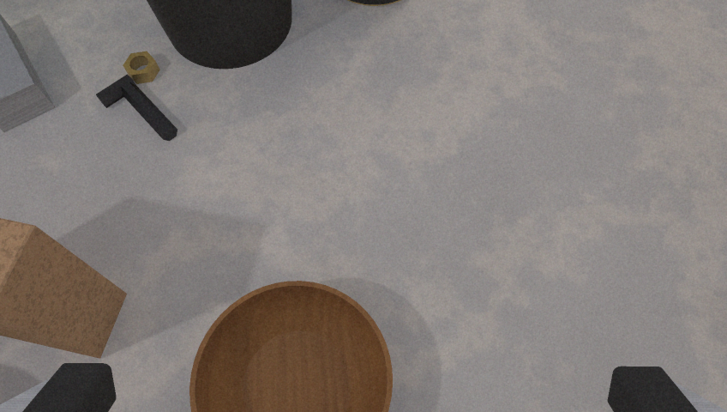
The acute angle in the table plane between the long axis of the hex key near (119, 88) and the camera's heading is 43 deg.
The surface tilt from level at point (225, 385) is 38 deg.
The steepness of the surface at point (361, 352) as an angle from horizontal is 39 deg.
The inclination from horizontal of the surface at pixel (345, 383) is 0 deg.
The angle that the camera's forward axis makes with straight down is 25 deg.
